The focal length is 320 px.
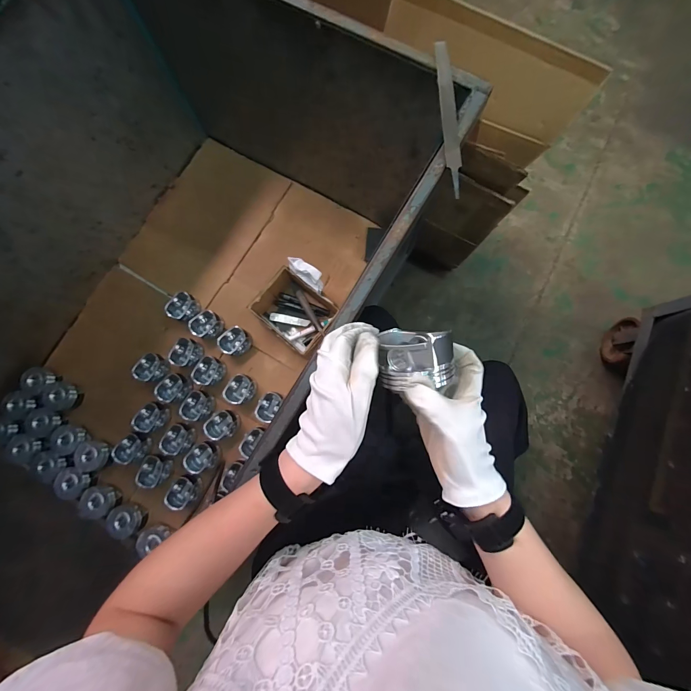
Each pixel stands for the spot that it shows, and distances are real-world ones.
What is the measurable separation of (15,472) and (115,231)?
0.810 meters

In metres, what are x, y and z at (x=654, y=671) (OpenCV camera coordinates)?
(0.567, 0.598, 0.586)

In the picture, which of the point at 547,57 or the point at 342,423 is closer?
the point at 342,423

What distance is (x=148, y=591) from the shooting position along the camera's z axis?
27.0 cm

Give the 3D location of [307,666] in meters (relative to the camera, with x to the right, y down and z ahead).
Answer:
(-0.023, 0.192, 0.191)

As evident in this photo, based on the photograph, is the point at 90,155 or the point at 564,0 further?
the point at 564,0

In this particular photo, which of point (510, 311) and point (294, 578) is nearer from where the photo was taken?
point (294, 578)

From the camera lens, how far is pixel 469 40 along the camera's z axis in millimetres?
616

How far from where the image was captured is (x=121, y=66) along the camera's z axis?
0.694 metres

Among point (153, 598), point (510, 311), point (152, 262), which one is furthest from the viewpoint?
point (510, 311)

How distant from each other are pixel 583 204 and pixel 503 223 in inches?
11.49

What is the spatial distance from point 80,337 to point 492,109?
3.945 ft

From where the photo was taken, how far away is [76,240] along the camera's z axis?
0.800 meters

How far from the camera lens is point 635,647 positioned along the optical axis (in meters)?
0.621

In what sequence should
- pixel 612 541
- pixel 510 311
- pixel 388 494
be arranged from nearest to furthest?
pixel 388 494 → pixel 612 541 → pixel 510 311

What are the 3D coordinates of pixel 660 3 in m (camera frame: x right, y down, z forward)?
(1.066, -1.157, 1.078)

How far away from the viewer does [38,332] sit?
0.827 metres

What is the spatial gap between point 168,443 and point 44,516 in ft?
2.230

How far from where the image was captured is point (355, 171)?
0.774 m

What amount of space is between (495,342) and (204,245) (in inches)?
37.48

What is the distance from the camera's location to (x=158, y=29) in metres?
0.679

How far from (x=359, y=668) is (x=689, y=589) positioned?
30.21 inches

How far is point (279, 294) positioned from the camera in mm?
872
